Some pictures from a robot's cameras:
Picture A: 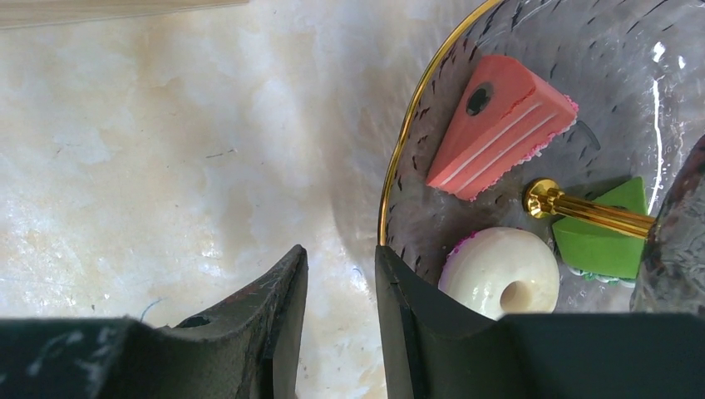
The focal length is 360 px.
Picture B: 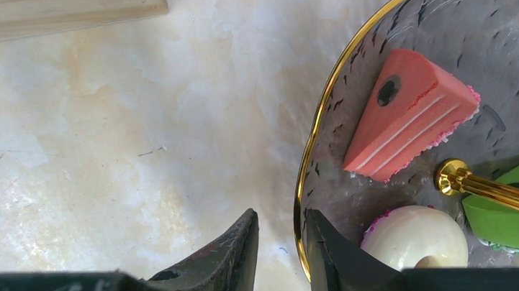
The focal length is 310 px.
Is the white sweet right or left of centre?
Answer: right
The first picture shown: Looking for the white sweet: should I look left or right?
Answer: right
